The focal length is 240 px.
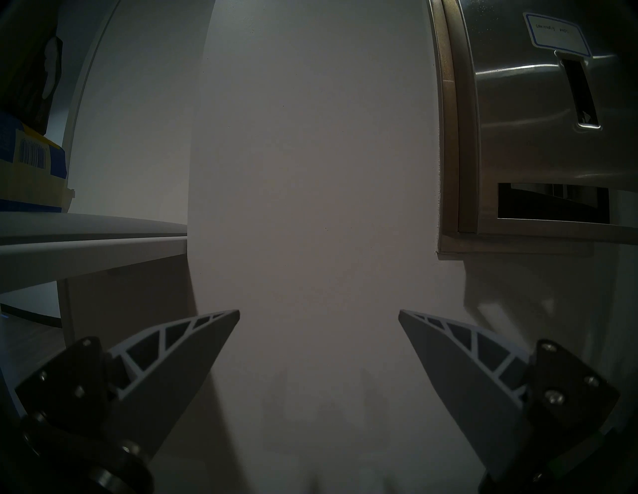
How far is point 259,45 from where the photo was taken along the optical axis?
0.243 metres

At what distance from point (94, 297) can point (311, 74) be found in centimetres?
36.6

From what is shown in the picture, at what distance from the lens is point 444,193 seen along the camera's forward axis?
0.275 metres

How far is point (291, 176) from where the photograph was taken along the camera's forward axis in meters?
0.256

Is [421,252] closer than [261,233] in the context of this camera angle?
No

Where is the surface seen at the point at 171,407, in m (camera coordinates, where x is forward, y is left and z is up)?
(0.066, 0.046, -0.050)

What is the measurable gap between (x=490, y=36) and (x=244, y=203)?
35.0cm

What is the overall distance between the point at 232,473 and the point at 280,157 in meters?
0.402

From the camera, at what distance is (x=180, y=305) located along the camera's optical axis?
0.817ft

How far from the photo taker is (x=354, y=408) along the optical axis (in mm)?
279

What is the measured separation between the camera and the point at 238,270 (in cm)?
25.5

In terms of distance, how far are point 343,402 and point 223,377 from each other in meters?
0.144

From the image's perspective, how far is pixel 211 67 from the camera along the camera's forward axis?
9.38 inches

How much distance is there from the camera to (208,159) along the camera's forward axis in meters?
0.244

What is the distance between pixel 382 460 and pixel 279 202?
1.204ft

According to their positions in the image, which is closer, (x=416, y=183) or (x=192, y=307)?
(x=192, y=307)

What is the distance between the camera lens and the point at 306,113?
25.4 cm

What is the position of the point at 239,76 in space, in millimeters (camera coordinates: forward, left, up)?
(243, 87, 189)

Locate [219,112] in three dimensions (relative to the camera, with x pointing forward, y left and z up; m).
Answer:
(0.243, 0.106, 0.146)

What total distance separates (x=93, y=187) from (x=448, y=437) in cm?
73.1
